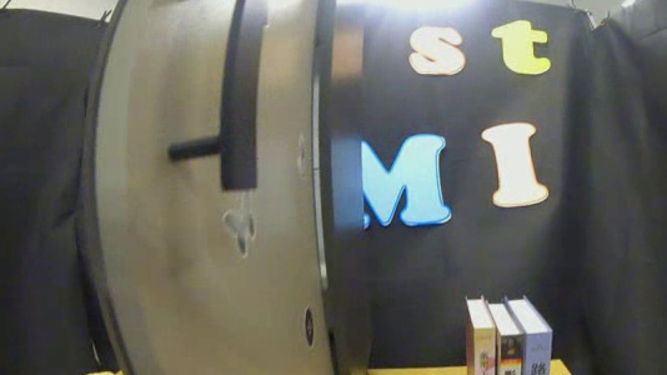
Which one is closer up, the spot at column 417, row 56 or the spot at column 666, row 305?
spot at column 666, row 305
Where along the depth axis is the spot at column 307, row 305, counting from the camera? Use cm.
39
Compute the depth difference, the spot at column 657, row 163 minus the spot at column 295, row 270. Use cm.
42
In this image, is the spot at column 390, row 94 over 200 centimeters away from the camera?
Nope
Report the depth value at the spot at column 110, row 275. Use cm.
13
